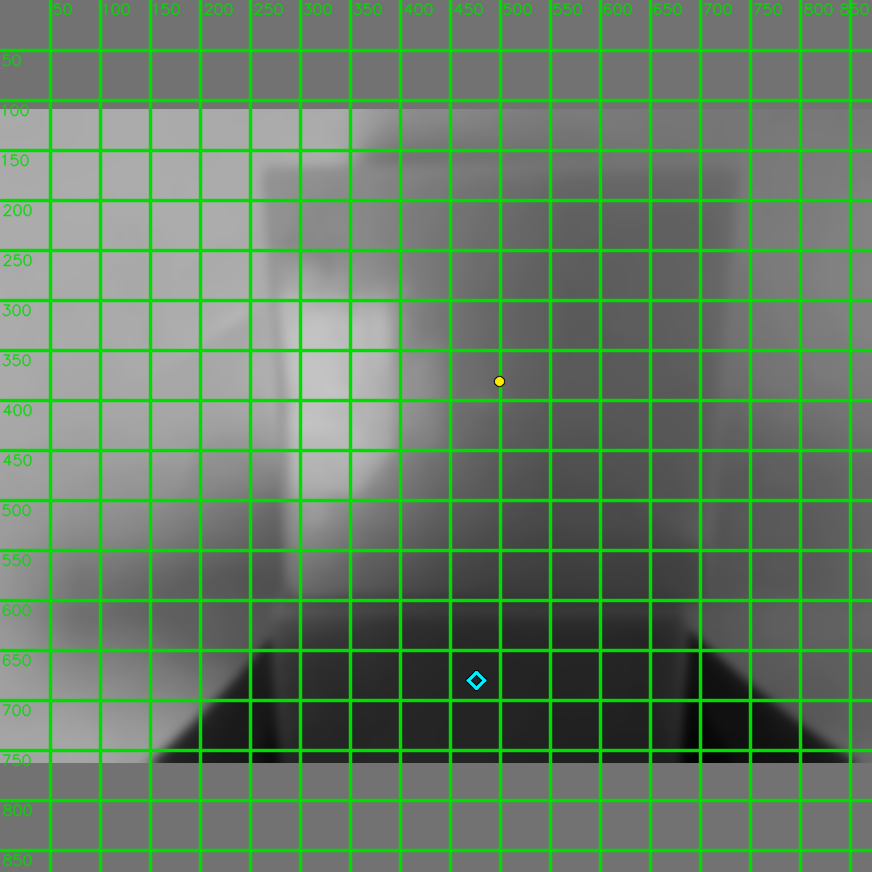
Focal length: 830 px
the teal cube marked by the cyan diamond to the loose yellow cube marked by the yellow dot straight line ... 3.4 cm
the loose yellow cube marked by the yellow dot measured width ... 4.6 cm
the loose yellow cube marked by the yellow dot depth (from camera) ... 8.6 cm
